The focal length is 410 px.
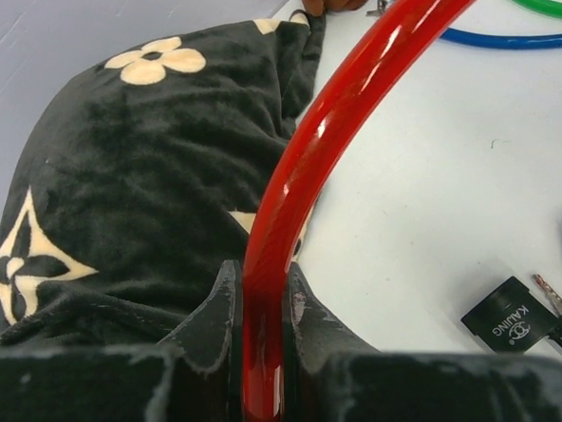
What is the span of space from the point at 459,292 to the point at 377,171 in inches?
6.05

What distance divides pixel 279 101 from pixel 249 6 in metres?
0.25

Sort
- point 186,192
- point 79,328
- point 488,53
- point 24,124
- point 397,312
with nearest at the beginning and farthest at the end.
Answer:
point 79,328 < point 186,192 < point 397,312 < point 488,53 < point 24,124

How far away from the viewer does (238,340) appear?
79 millimetres

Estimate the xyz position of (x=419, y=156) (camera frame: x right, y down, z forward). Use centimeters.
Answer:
(14.6, -5.8, 43.8)

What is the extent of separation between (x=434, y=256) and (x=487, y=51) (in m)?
0.23

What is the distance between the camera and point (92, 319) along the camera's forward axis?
0.30 meters

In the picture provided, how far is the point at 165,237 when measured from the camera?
34.0 cm

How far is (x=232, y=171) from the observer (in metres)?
0.40

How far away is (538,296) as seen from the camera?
0.34 m

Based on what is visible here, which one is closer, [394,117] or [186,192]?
[186,192]

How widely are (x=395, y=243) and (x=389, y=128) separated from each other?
0.14 m

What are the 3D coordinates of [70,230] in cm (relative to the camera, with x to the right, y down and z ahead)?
(-17.9, 1.7, 34.3)

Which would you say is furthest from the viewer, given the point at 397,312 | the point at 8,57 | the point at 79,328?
the point at 8,57

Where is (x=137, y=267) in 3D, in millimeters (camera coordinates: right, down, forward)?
(-115, 45, 325)

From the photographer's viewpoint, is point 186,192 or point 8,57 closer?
point 186,192

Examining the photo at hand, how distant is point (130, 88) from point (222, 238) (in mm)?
178

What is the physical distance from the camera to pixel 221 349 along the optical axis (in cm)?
7.3

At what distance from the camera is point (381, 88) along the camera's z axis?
0.09 metres

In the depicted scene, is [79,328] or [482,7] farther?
[482,7]

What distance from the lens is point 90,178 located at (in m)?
0.36

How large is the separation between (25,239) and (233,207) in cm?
18.9

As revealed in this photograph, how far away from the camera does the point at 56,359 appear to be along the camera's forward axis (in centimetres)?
3.3
